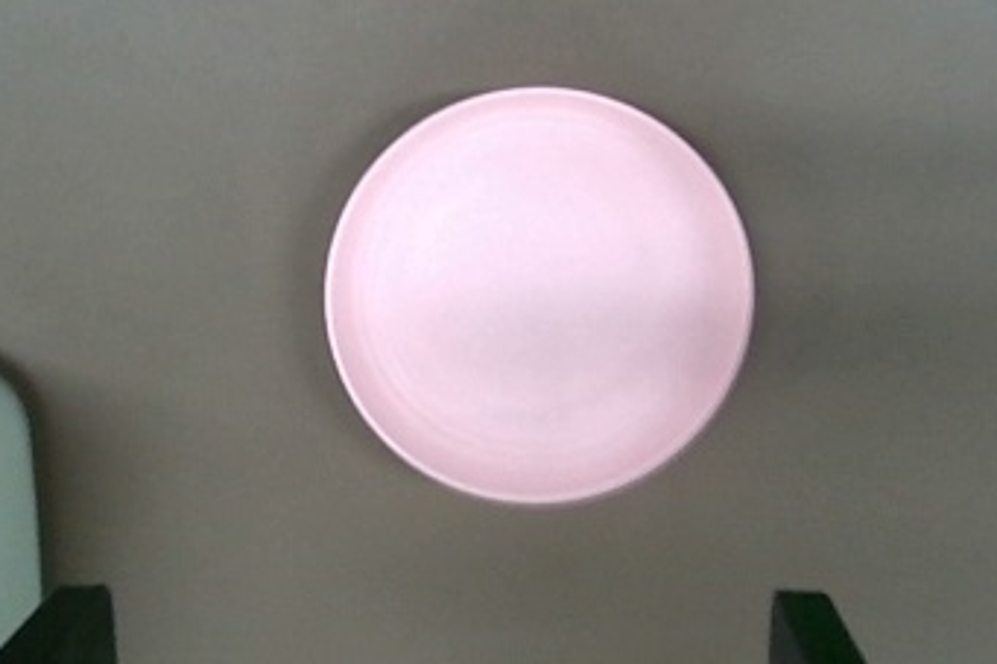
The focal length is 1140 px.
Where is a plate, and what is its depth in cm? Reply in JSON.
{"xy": [539, 261], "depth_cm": 55.4}
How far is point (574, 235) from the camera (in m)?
0.552
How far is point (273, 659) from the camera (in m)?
0.586
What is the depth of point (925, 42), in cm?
55.0
